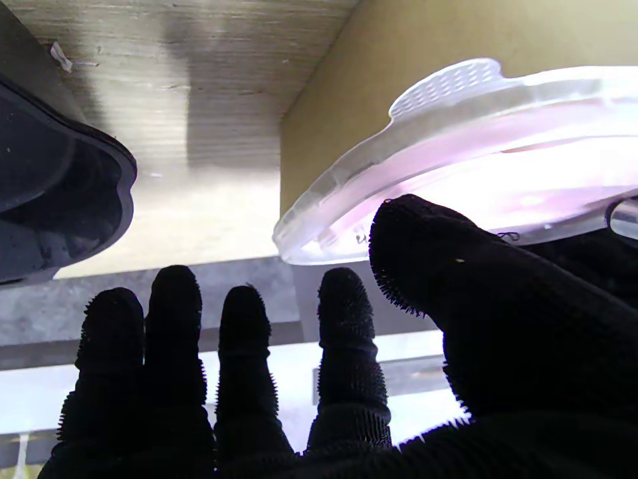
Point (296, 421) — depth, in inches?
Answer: 14 inches
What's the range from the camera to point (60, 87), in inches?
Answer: 3 inches
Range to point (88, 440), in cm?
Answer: 8 centimetres
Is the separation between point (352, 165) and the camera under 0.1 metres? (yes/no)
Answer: Yes
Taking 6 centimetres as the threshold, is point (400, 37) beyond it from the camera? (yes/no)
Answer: Yes
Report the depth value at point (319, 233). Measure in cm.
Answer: 11 centimetres
